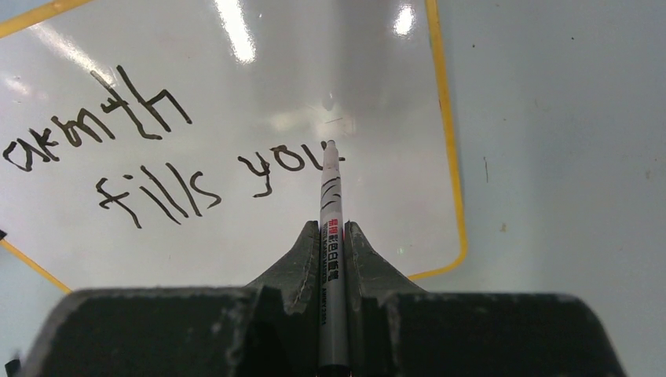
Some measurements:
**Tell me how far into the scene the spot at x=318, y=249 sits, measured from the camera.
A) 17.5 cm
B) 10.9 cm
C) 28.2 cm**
B) 10.9 cm

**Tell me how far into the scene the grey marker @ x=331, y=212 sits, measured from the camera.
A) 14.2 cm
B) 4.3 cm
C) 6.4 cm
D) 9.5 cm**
A) 14.2 cm

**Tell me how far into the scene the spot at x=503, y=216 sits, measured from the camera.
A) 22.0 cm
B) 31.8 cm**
B) 31.8 cm

